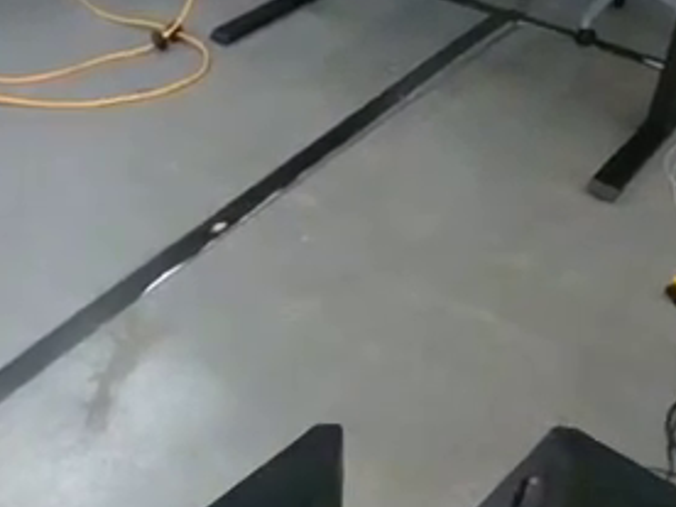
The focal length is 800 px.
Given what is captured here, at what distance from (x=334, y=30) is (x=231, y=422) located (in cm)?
164.3

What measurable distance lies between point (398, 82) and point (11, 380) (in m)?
1.46

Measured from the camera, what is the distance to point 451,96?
8.013ft

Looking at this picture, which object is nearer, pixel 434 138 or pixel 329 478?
pixel 329 478

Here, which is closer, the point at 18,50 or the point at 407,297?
the point at 407,297

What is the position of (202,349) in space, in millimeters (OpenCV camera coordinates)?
(-287, 204, 1683)

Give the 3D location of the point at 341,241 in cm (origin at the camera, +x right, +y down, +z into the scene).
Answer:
(1.0, -2.7, 194.3)

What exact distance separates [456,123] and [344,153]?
35.7 centimetres

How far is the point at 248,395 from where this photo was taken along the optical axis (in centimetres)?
158.4

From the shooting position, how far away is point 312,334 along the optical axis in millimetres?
1711

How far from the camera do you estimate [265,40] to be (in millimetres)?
2712

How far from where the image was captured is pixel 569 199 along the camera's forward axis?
2.05 meters

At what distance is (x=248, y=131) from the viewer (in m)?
2.30

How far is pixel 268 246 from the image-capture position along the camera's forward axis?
1929mm

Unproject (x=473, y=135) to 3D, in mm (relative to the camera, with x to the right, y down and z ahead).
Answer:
(389, -332, 2282)

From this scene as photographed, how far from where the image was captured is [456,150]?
7.314ft

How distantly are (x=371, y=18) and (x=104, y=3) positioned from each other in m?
0.95

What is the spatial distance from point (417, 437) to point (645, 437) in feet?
1.47

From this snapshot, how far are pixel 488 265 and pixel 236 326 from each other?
608mm

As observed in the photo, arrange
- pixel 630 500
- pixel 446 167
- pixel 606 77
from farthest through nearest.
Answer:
pixel 606 77 → pixel 446 167 → pixel 630 500

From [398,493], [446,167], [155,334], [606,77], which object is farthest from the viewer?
[606,77]

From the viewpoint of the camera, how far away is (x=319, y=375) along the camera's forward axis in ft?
5.32
